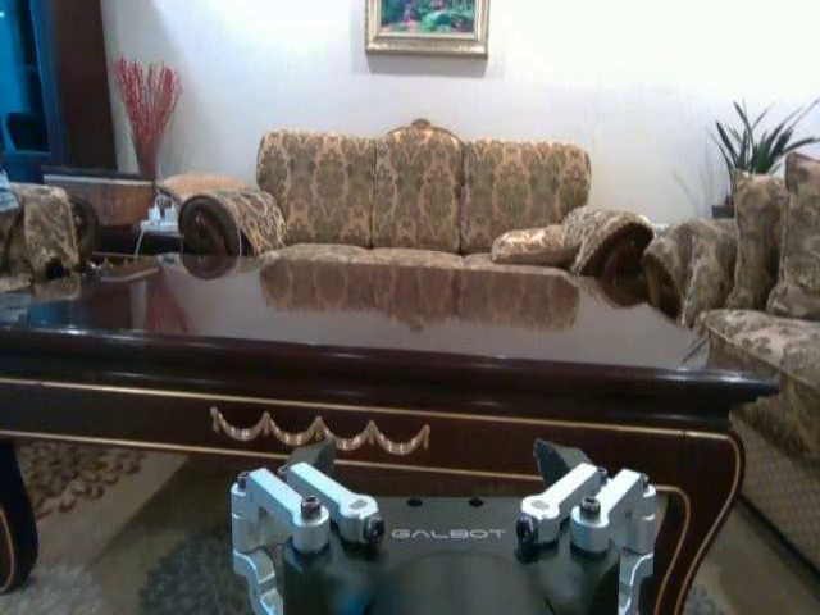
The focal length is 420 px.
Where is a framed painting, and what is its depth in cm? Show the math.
Pixel: (402, 26)
Edges: (367, 28), (487, 28)
Span in the image = 487 − 367 = 120 px
True span ≈ 75.8 cm
Distance from the camera = focal length × true span ÷ span in the image = 420 × 75.8 ÷ 120 = 265.3 cm
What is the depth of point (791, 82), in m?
2.539
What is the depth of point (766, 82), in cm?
254.8
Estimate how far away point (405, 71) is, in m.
2.681
